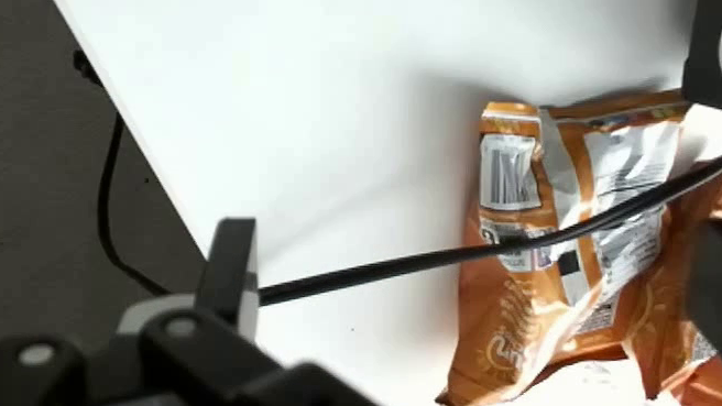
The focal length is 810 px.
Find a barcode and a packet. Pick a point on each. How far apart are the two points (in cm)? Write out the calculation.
Barcode: at (509, 193), depth ≈ 32.6 cm
Packet: at (571, 156), depth ≈ 34.7 cm
Offset across the image ≈ 3.5 cm
Depth offset = 34.7 - 32.6 = 2.1 cm
Total distance = √(offset across the image² + depth offset²) = √(3.5² + 2.1²) = 4.1 cm
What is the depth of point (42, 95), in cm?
103.5
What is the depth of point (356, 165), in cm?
33.8
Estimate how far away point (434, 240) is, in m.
0.366
